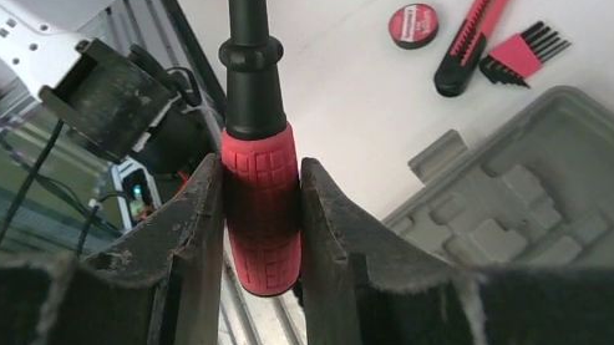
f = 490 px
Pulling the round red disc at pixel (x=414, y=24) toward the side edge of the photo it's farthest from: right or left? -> left
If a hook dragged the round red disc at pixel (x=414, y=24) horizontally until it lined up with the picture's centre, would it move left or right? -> left
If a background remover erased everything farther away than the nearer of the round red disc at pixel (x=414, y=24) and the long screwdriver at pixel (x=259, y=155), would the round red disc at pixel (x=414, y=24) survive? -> no
